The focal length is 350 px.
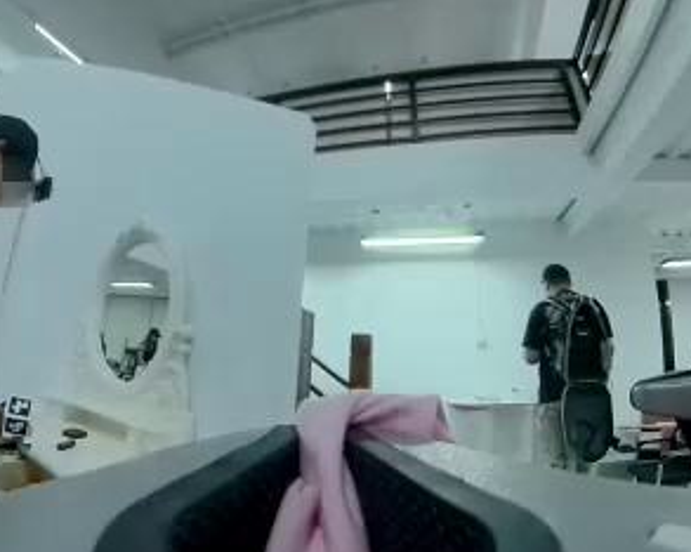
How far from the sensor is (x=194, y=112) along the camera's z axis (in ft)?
4.99

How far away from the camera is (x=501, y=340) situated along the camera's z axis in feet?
11.73

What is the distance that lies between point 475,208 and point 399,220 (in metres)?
0.82

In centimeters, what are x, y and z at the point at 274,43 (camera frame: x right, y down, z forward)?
(-118.2, -397.6, 528.3)

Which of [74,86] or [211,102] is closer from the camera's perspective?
[211,102]

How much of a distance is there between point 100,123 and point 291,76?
5015 mm

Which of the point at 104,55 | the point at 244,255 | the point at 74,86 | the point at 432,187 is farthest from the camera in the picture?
the point at 104,55

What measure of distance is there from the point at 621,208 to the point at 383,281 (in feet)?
9.32

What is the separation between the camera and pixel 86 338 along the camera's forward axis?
131.8 centimetres

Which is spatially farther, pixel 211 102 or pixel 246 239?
pixel 211 102

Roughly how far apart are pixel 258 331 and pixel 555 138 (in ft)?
9.03

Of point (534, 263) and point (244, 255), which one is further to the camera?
point (534, 263)

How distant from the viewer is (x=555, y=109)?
8.940 ft

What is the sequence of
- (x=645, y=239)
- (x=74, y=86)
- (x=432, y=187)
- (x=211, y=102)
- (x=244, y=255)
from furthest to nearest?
(x=645, y=239) → (x=432, y=187) → (x=74, y=86) → (x=211, y=102) → (x=244, y=255)

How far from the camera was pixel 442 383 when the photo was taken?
142.59 inches

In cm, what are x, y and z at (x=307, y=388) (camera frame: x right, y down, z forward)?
(-14.1, 43.1, 133.7)

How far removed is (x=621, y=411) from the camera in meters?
3.08

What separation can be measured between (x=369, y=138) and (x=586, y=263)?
2.68m

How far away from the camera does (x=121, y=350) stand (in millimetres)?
1342

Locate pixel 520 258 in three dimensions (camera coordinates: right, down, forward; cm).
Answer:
(190.3, -17.3, 369.3)

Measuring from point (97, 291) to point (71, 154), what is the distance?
1.01m

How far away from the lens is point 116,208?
1.49 metres

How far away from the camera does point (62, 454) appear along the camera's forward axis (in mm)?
824
